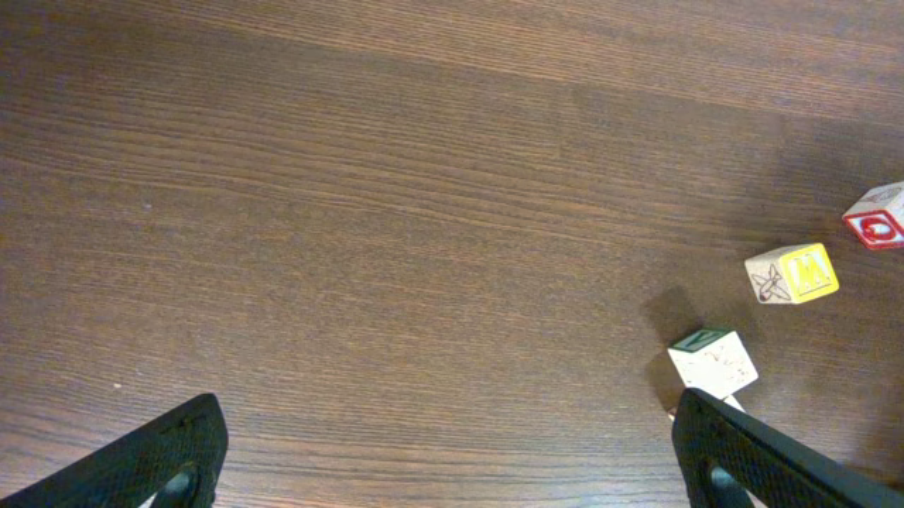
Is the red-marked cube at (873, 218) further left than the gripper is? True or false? False.
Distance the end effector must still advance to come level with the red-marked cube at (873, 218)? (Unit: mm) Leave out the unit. 202
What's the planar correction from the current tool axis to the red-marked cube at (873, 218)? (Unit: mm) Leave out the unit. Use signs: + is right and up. [269, -34]
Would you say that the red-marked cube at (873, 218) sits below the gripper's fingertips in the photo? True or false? False.
